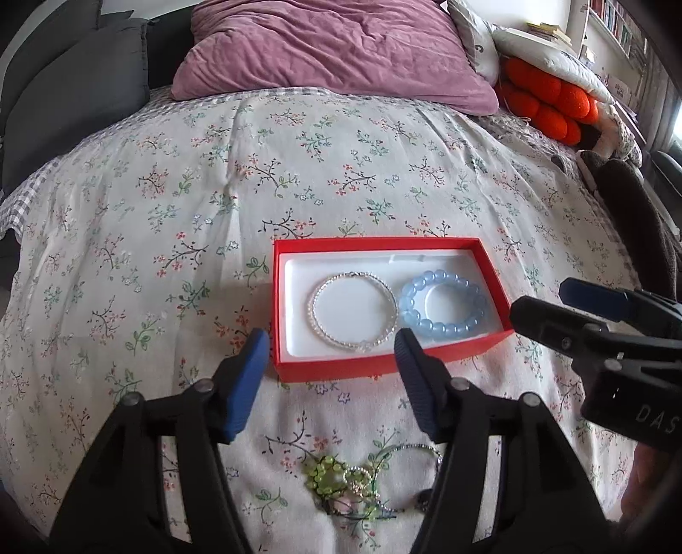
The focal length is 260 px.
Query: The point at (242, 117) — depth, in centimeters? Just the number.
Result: 32.6
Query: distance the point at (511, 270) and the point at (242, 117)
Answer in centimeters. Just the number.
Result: 41.6
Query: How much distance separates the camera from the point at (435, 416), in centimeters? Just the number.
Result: 6.4
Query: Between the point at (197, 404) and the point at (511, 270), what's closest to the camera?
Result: point at (197, 404)
